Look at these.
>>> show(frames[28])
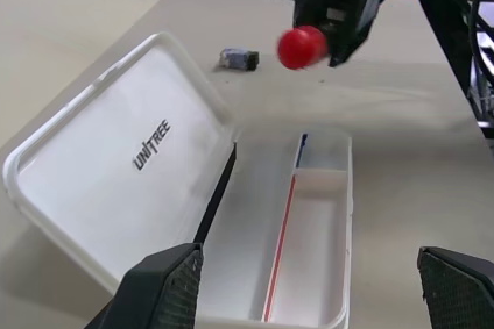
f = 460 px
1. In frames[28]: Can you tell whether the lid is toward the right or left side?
left
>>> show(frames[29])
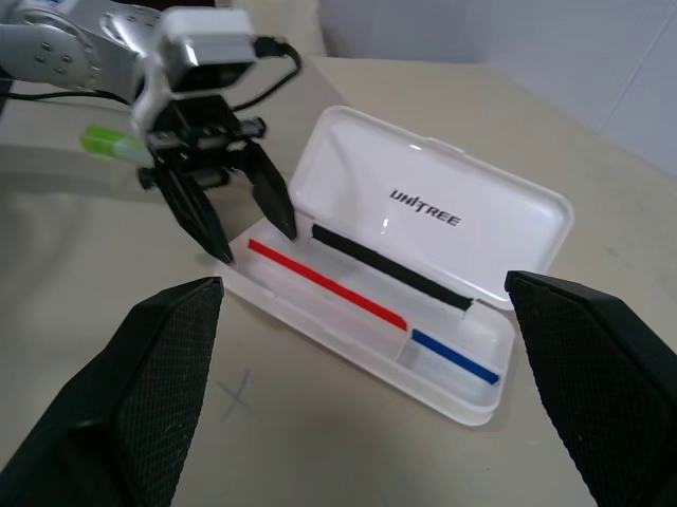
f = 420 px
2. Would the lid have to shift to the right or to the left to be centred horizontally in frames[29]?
left
